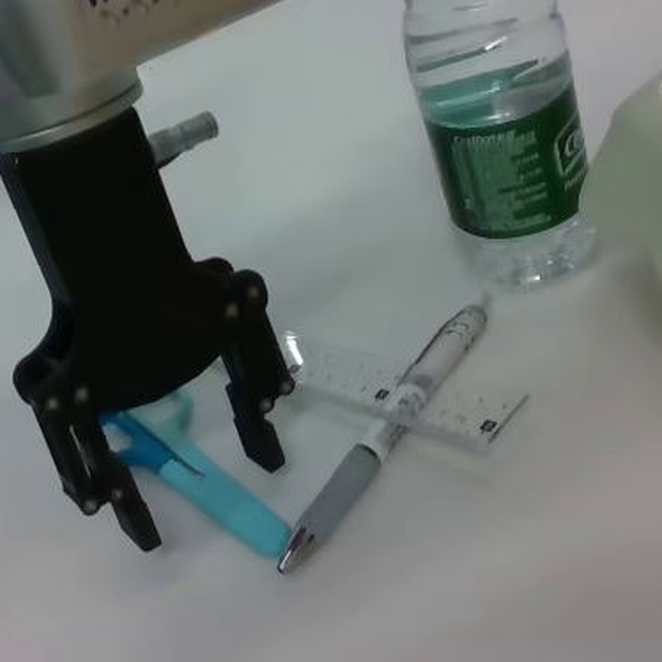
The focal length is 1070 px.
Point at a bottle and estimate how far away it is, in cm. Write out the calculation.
Pixel: (489, 78)
Edge pixels: (408, 76), (567, 47)
Size in pixels = √((567 − 408)² + (76 − 47)²) = 162 px
Real size ≈ 5.9 cm
Depth = focal length × real size / size in pixels = 1070 × 5.9 / 162 = 39.0 cm
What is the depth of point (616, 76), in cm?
56.7
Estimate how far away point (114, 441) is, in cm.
45.6
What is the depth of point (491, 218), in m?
0.431
